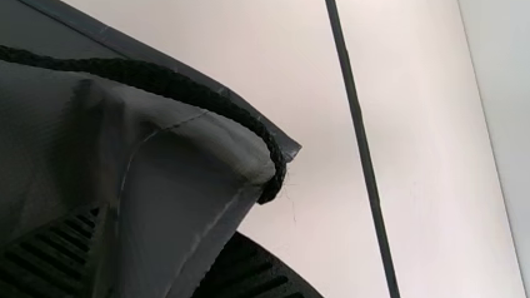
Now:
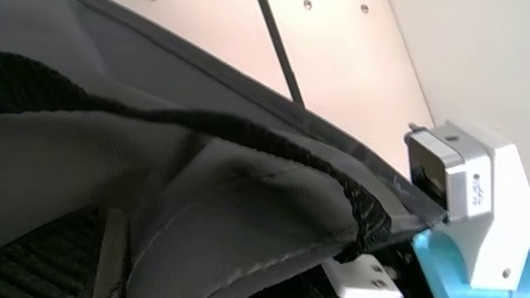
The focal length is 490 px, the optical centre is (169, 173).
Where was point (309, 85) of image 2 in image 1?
[362, 67]
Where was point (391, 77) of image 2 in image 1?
[448, 67]
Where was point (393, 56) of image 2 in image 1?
[451, 45]
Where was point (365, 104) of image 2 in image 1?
[418, 93]
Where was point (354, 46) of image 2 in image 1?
[412, 30]
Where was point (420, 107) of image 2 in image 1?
[474, 102]
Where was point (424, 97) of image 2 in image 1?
[479, 91]
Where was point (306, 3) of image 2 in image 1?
out of view
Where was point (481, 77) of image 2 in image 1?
out of view
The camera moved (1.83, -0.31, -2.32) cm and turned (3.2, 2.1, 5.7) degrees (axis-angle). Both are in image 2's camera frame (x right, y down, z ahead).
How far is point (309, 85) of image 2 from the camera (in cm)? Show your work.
Match in image 1: (362, 67)
Lens distortion: small
Without the rotation = (362, 67) rotated by (-3.2, -2.1, -5.7) degrees = (330, 79)
Disparity in x = 330 - 309 = 21 px
Pixels from centre = 330 - 169 = 161 px
Depth = (focal length * move right - pixels from centre * move ahead) / disparity = (490 * 1.83 - 161 * (-2.32)) / 21 = (896.7 - (-373.52)) / 21 = 1270.22 / 21 = 60.5 cm
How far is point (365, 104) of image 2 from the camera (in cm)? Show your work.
Match in image 1: (418, 93)
Lens distortion: small
Without the rotation = (418, 93) rotated by (-3.2, -2.1, -5.7) degrees = (386, 99)
Disparity in x = 386 - 365 = 21 px
Pixels from centre = 386 - 169 = 217 px
Depth = (focal length * move right - pixels from centre * move ahead) / disparity = (490 * 1.83 - 217 * (-2.32)) / 21 = (896.7 - (-503.44)) / 21 = 1400.14 / 21 = 66.7 cm
